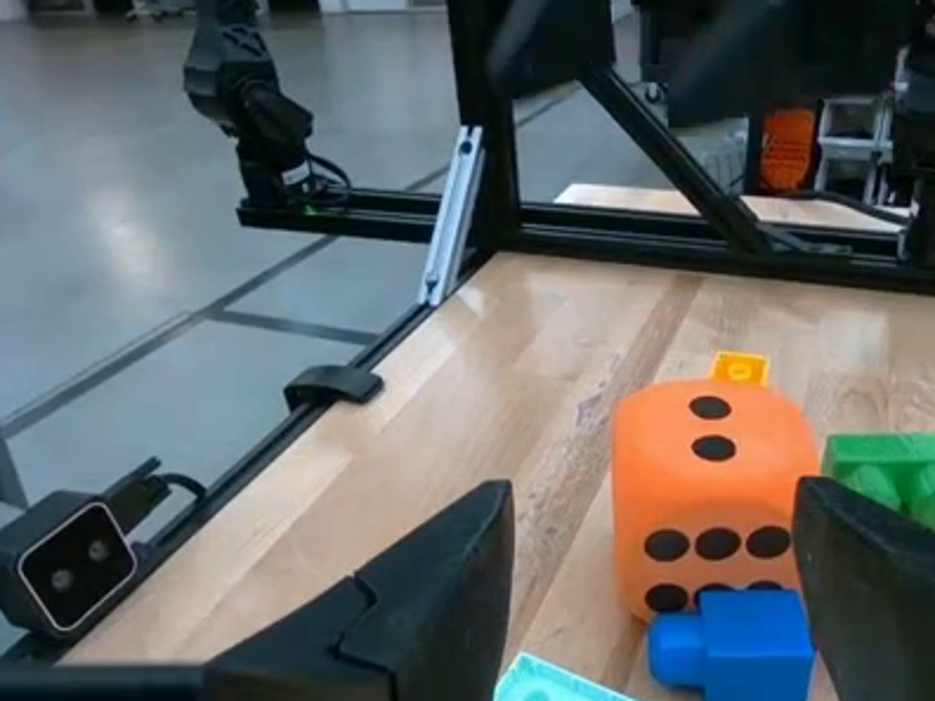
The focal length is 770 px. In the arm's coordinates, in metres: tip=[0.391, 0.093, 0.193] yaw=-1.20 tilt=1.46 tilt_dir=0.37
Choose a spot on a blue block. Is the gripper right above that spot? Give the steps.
Blue block: pixel (733, 652)
Where the gripper would land: below the image
Offset right in the image ≈ 0.039 m
Offset up in the image ≈ 0.109 m
Image right, in the arm's axes = (cos(yaw), sin(yaw)) = (cos(-1.20), sin(-1.20)) = (0.362, -0.932)
Image up, in the arm's axes = (-sin(yaw), cos(yaw)) = (0.932, 0.362)
Move = offset right × image right + offset up × image up = 0.039 × (0.362, -0.932) + 0.109 × (0.932, 0.362) = (0.116, 0.003) m
Goal = tip + move = (0.391, 0.093) + (0.116, 0.003) = (0.507, 0.096) m
Distance to move = √(0.116² + 0.003²) = 0.116 m
Lined up (within 0.02 m)? 0.116 ≥ 0.02, so no
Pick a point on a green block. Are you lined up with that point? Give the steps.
Green block: pixel (900, 468)
Where the gripper would land: below the image
Offset right in the image ≈ 0.136 m
Offset up in the image ≈ 0.208 m
Image right, in the arm's axes = (cos(yaw), sin(yaw)) = (cos(-1.20), sin(-1.20)) = (0.362, -0.932)
Image up, in the arm's axes = (-sin(yaw), cos(yaw)) = (0.932, 0.362)
Move = offset right × image right + offset up × image up = 0.136 × (0.362, -0.932) + 0.208 × (0.932, 0.362) = (0.243, -0.051) m
Goal = tip + move = (0.391, 0.093) + (0.243, -0.051) = (0.634, 0.042) m
Distance to move = √(0.243² + (-0.051)²) = 0.248 m
Lined up (within 0.02 m)? 0.248 ≥ 0.02, so no
